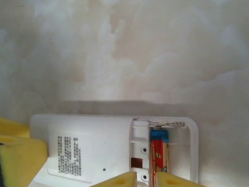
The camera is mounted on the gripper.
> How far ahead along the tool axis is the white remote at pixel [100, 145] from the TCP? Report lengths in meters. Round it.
0.03 m
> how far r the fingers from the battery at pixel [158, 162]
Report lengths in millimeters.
19 mm
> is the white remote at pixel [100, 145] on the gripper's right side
no
